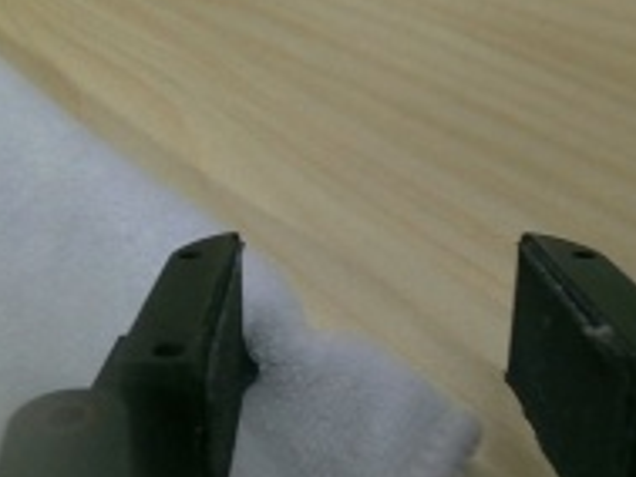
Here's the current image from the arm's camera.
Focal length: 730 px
From the lens, the point at (72, 283) is about 15 cm away.
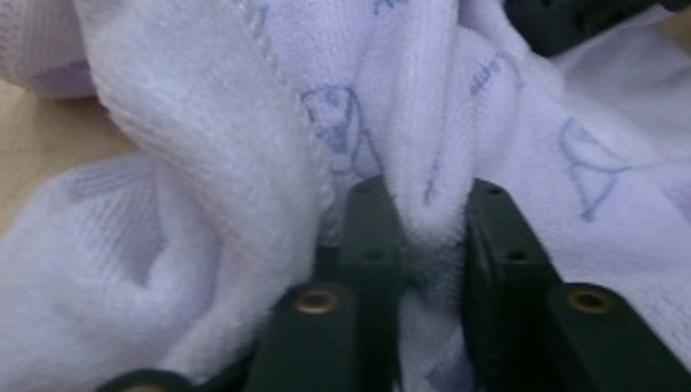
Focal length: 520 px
From the lens, the point at (601, 329) is about 6 cm away.
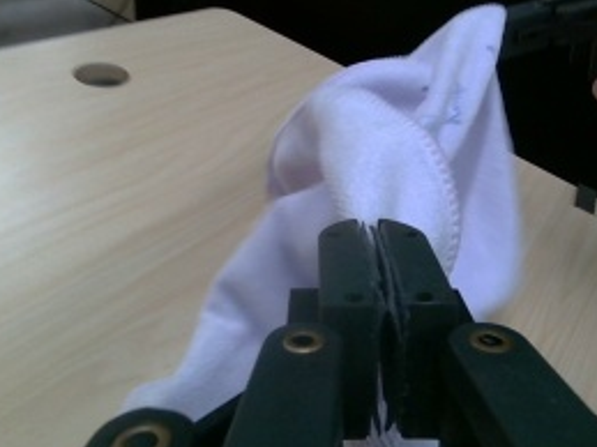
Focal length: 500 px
From the lens, the point at (141, 167) is about 39 cm away.
